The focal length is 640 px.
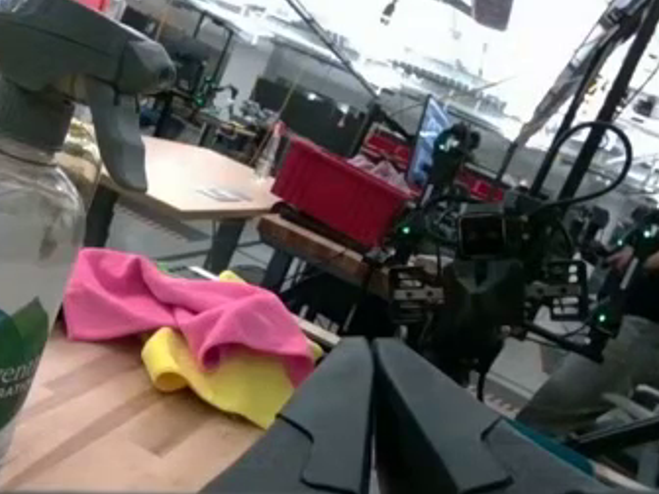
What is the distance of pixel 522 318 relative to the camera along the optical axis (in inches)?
22.59

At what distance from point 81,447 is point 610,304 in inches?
72.21

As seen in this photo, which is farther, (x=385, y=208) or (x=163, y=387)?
(x=385, y=208)

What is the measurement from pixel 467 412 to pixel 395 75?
18.715 ft

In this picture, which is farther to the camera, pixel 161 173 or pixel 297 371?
pixel 161 173

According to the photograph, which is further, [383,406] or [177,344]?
[177,344]

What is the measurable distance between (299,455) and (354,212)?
2.070 metres

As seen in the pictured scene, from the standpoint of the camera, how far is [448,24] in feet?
17.651

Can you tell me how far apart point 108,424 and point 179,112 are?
5373mm

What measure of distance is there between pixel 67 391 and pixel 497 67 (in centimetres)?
538.6

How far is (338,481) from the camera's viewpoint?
6.0 centimetres

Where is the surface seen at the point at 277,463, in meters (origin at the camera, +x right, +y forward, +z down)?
(-0.005, 0.063, 0.022)

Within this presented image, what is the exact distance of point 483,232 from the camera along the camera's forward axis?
24.27 inches

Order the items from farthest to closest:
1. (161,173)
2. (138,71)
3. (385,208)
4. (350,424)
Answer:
(385,208), (161,173), (138,71), (350,424)

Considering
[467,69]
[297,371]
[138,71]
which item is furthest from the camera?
[467,69]

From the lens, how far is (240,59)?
577.6 centimetres

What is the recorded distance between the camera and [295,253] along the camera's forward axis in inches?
73.95

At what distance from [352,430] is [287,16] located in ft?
19.435

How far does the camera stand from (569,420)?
2.196 metres

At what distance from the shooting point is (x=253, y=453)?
2.59 inches

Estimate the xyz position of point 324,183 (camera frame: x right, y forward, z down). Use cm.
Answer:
(-1.8, 215.6, -21.5)

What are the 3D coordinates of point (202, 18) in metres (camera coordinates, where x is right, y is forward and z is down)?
(-1.106, 5.549, -1.991)

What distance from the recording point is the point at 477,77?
5.414 metres
